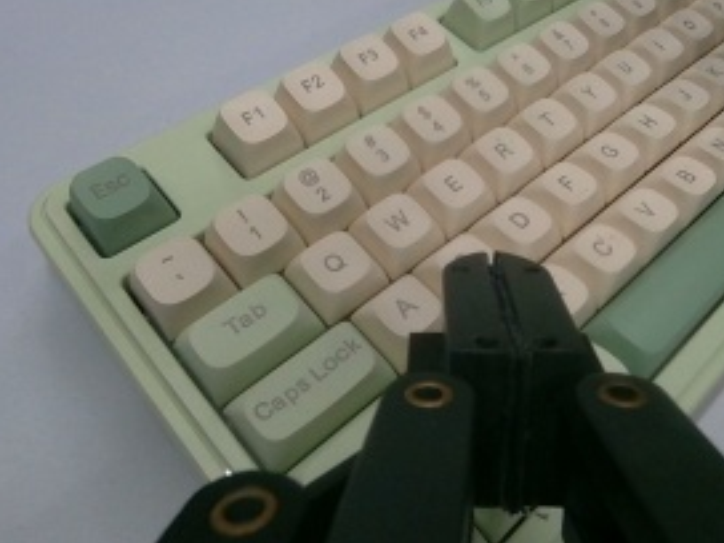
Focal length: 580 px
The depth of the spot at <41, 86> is 0.217 m.
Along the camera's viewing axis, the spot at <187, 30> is 0.234 m out.
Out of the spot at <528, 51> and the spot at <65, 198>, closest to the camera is the spot at <65, 198>.
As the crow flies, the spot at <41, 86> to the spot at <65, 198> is 0.095 m.
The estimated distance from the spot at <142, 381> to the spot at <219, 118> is 0.067 m.
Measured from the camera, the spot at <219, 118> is 0.150 m away.
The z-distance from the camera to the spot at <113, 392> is 0.151 m.
